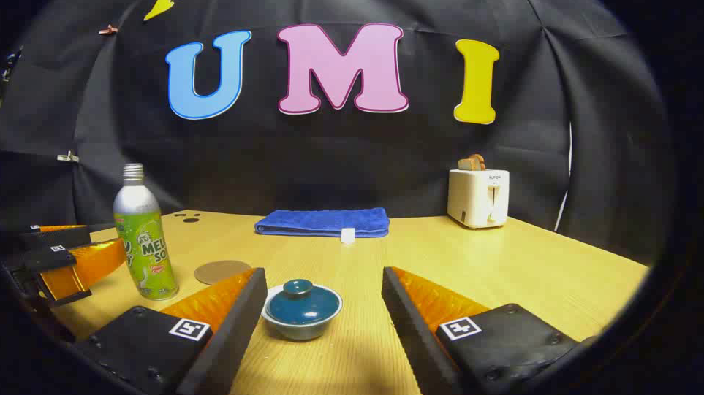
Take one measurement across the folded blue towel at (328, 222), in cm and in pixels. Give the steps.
True span ≈ 36.2 cm
Opposite edges: (258, 222), (388, 222)
Span in the image = 388 - 258 = 130 px
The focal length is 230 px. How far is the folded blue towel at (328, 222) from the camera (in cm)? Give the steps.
Depth = focal length × true span / span in the image = 230 × 36.2 / 130 = 64.0 cm
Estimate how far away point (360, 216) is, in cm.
67.4
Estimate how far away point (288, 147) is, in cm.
71.2
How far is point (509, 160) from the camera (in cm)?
60.4
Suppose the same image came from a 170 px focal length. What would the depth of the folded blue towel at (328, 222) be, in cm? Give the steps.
Depth = focal length × true span / span in the image = 170 × 36.2 / 130 = 47.3 cm
